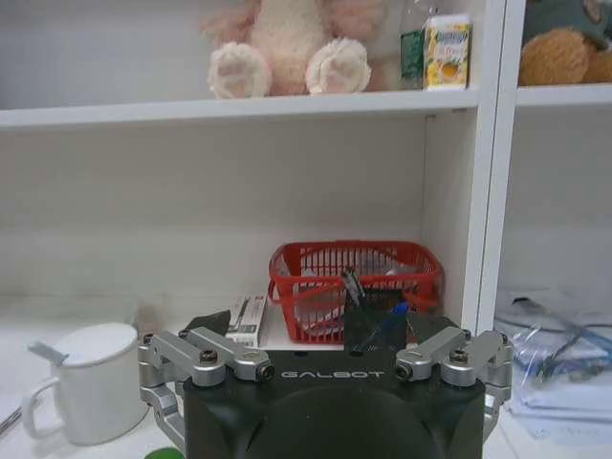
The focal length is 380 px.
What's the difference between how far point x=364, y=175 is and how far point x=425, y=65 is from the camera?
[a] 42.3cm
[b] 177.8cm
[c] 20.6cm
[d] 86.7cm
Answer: [c]
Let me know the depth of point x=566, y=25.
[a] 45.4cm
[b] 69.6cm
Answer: [a]
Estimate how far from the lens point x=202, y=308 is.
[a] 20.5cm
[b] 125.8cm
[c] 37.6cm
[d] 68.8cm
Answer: [d]
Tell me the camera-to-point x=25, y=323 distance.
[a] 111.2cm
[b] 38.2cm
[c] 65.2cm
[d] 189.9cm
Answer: [c]
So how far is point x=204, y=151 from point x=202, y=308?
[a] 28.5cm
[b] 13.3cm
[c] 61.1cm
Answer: [a]
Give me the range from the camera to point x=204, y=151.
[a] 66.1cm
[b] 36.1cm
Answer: [a]
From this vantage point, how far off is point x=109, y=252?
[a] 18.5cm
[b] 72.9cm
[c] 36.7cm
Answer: [b]
